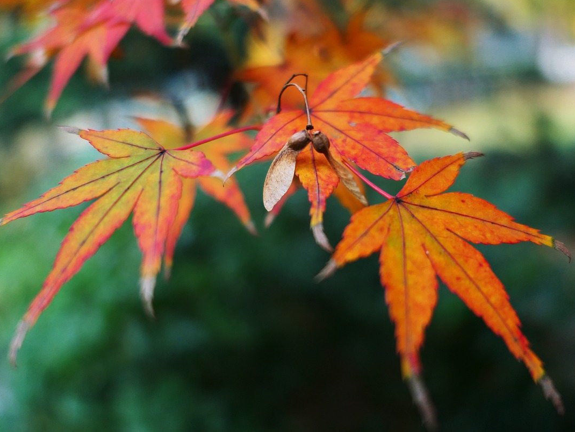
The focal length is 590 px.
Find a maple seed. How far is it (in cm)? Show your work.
Pixel: (283, 169)
Endpoints: (265, 208), (303, 129)
Size in the image = √((303 − 265)² + (208 − 129)²) = 88 px
Physical size ≈ 1.6 cm
Distance from the camera = focal length × physical size ÷ size in the image = 590 × 1.6 ÷ 88 = 10.7 cm
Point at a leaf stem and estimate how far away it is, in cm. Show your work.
Pixel: (218, 137)
Endpoints: (171, 149), (260, 126)
Size in the image = √((260 − 171)² + (149 − 126)²) = 92 px
Physical size ≈ 1.9 cm
Distance from the camera = focal length × physical size ÷ size in the image = 590 × 1.9 ÷ 92 = 12.2 cm
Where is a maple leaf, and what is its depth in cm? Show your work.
Pixel: (441, 253)
Endpoints: (390, 196), (559, 409)
Size in the image = √((559 − 390)² + (409 − 196)²) = 272 px
Physical size ≈ 4.9 cm
Distance from the camera = focal length × physical size ÷ size in the image = 590 × 4.9 ÷ 272 = 10.6 cm
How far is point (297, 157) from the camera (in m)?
0.111
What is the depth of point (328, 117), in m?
0.123
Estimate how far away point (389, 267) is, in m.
0.105
